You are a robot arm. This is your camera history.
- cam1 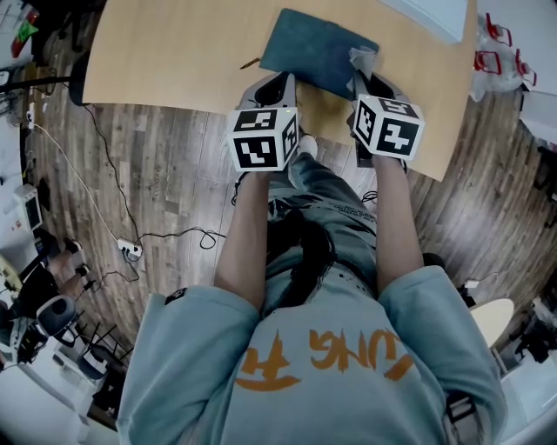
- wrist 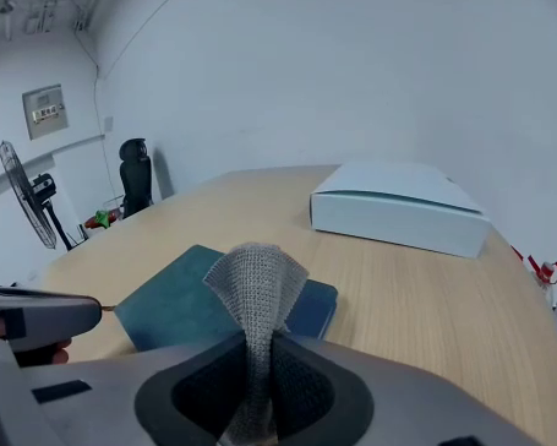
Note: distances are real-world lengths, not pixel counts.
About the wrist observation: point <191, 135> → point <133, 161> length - 51.4 cm.
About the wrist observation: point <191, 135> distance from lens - 114.5 cm.
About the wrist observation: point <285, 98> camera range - 81.1 cm.
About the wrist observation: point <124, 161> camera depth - 105.7 cm.
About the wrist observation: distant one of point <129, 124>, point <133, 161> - Point <129, 124>.
